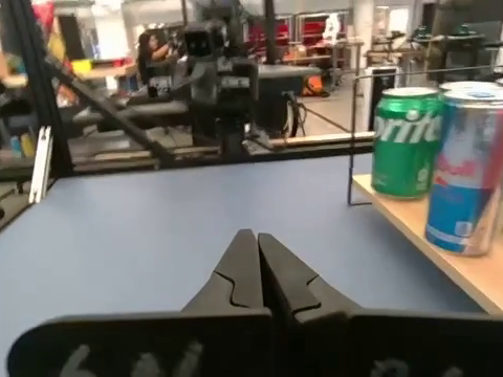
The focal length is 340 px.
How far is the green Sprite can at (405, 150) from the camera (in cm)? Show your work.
True size ≈ 12.3 cm
Endpoints: (403, 198), (409, 87)
Size in pixels = √((409 − 403)² + (198 − 87)²) = 111 px
Depth = focal length × true size / size in pixels = 340 × 12.3 / 111 = 37.7 cm
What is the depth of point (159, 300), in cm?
32.7
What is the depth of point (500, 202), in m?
0.28
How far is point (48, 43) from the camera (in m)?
0.67
